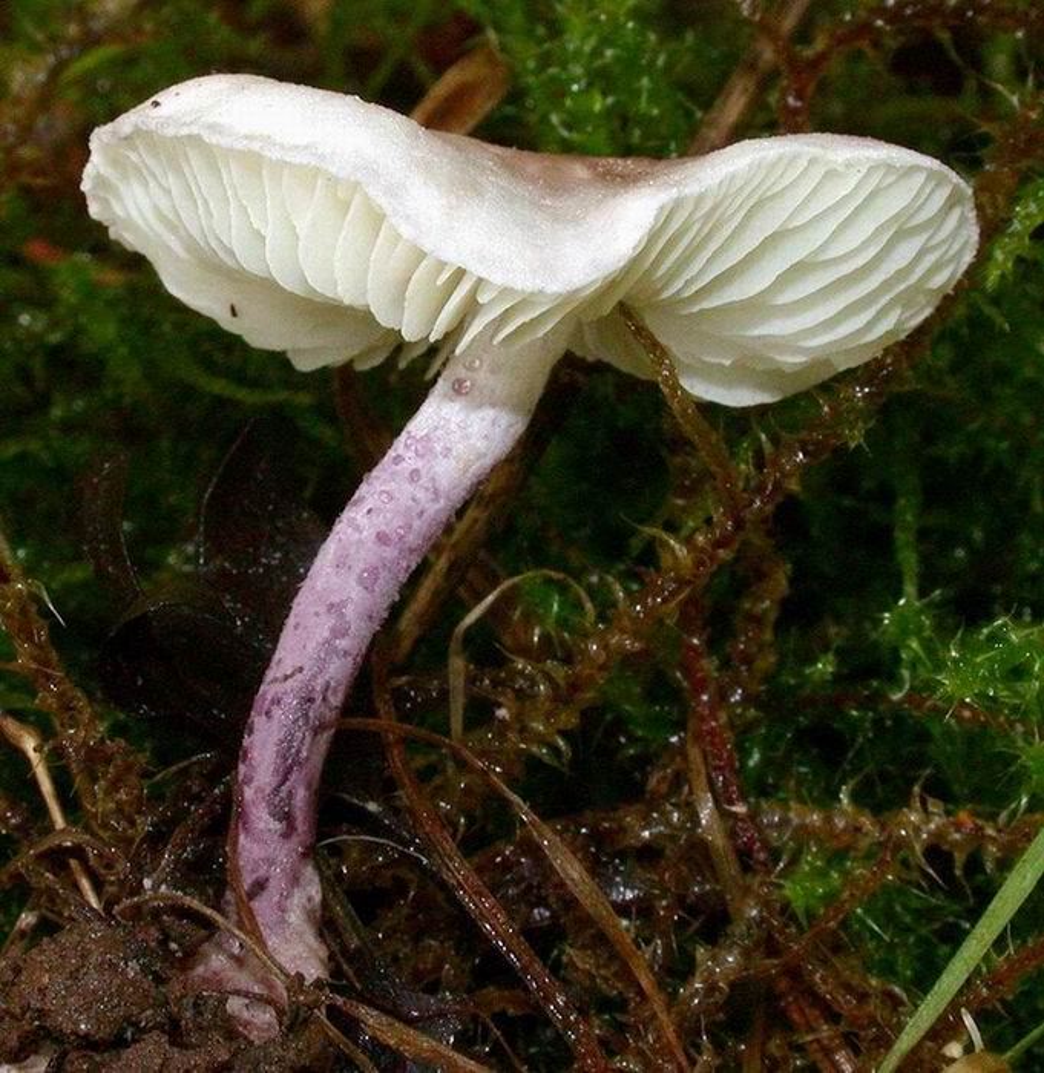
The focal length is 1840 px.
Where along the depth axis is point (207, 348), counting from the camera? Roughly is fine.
11 centimetres
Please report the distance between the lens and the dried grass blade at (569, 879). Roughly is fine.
8 centimetres
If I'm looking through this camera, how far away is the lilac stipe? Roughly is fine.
8 centimetres
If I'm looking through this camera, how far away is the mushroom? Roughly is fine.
8 centimetres
